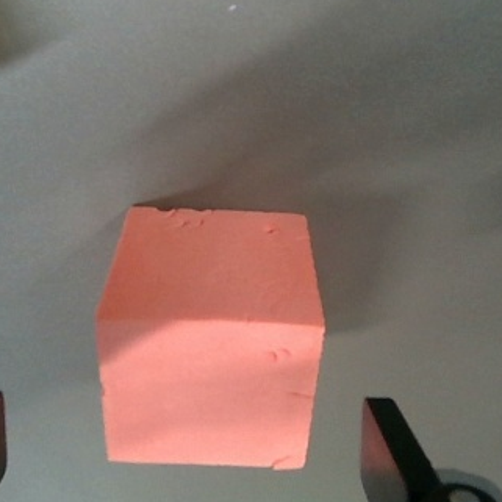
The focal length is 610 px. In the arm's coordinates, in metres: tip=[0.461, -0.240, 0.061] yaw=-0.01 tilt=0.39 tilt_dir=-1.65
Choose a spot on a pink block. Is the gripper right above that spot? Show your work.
Pink block: at (208, 318)
Spot straight below the gripper: (187, 396)
Gap right in the picture ≈ 0.007 m
Gap up in the picture ≈ 0.028 m
Picture right, in the arm's axes = (cos(yaw), sin(yaw)) = (cos(-0.01), sin(-0.01)) = (1.000, -0.010)
Picture up, in the arm's axes = (-sin(yaw), cos(yaw)) = (0.010, 1.000)
Move = gap right × picture right + gap up × picture up = 0.007 × (1.000, -0.010) + 0.028 × (0.010, 1.000) = (0.007, 0.028) m
New position = tip + move = (0.461, -0.240) + (0.007, 0.028) = (0.468, -0.212) m
Distance to move = √(0.007² + 0.028²) = 0.029 m
Lined up (within 0.02 m)? 0.029 ≥ 0.02, so no
